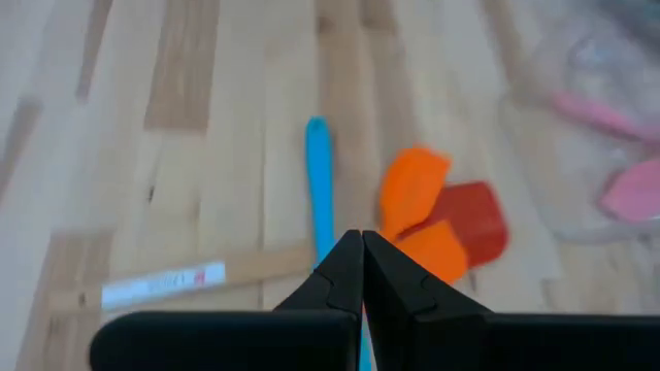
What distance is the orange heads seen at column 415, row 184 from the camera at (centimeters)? Along the camera's viewing axis, the orange heads seen at column 415, row 184 is 23.7 centimeters out.
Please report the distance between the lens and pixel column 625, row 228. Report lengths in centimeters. In this image, the depth of pixel column 625, row 228 is roughly 26.8 centimeters.
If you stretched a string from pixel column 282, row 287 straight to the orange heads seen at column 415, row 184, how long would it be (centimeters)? The Euclidean distance from pixel column 282, row 287 to the orange heads seen at column 415, row 184 measures 11.4 centimeters.
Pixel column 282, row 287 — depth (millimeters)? Looking through the camera, pixel column 282, row 287 is about 218 millimeters away.
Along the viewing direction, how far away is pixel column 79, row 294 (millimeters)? The distance from the camera to pixel column 79, row 294 is 200 millimeters.
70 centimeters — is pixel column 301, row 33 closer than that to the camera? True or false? True
